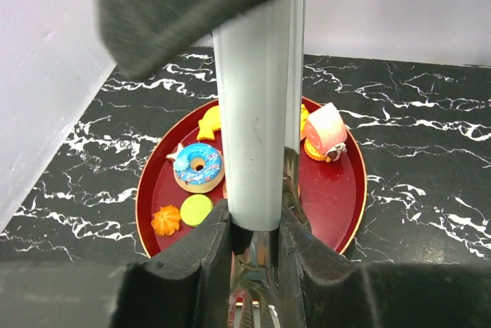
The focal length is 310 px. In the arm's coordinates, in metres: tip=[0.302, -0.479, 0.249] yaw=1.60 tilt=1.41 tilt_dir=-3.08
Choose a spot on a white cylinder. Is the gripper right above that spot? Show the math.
White cylinder: at (252, 53)
Going straight down, the gripper lands at: (293, 290)
Offset right in the image ≈ 0.016 m (as if seen from straight overhead; perspective puts the point's pixel left of the landing spot)
Offset up in the image ≈ -0.001 m
Image right, in the arm's axes = (cos(yaw), sin(yaw)) = (cos(1.60), sin(1.60)) = (-0.029, 1.000)
Image up, in the arm's axes = (-sin(yaw), cos(yaw)) = (-1.000, -0.029)
Move = offset right * image right + offset up * image up = 0.016 * (-0.029, 1.000) + (-0.001) * (-1.000, -0.029) = (0.001, 0.016) m
Target = tip + move = (0.302, -0.479) + (0.001, 0.016) = (0.303, -0.463) m
Distance to move = sqrt(0.001^2 + 0.016^2) = 0.016 m
Lined up (within 0.02 m)? 0.016 < 0.02, so yes
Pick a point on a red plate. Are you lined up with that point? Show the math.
Red plate: at (331, 180)
Going straight down, the gripper lands at: (293, 290)
Offset right in the image ≈ 0.056 m
Offset up in the image ≈ 0.132 m
Image right, in the arm's axes = (cos(yaw), sin(yaw)) = (cos(1.60), sin(1.60)) = (-0.029, 1.000)
Image up, in the arm's axes = (-sin(yaw), cos(yaw)) = (-1.000, -0.029)
Move = offset right * image right + offset up * image up = 0.056 * (-0.029, 1.000) + 0.132 * (-1.000, -0.029) = (-0.134, 0.052) m
Target = tip + move = (0.302, -0.479) + (-0.134, 0.052) = (0.168, -0.427) m
Distance to move = sqrt((-0.134)^2 + 0.052^2) = 0.144 m
Lined up (within 0.02 m)? 0.144 >= 0.02, so no
